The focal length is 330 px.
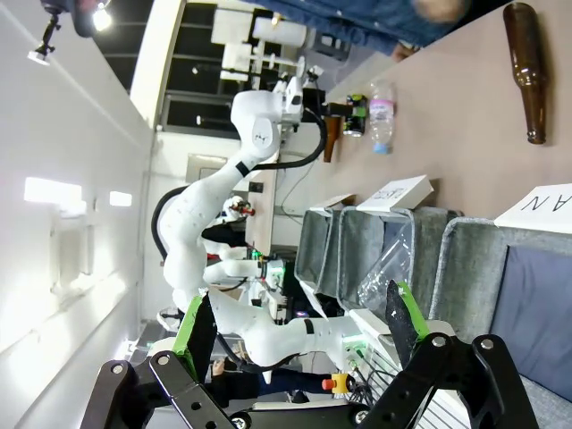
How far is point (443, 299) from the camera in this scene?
1.268 ft

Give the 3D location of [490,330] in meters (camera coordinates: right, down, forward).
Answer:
(0.288, 0.146, 0.365)

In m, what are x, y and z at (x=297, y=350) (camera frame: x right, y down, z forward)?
(0.051, 0.377, 0.918)

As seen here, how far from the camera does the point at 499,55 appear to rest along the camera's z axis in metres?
0.367

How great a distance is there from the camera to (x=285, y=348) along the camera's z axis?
0.903m

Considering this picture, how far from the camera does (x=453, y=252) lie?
38.3cm

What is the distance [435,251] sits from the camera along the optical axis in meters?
0.458

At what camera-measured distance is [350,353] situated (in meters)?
0.918

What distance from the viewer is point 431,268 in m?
0.458

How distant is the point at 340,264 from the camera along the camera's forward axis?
0.700m

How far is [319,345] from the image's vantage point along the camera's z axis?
0.929m
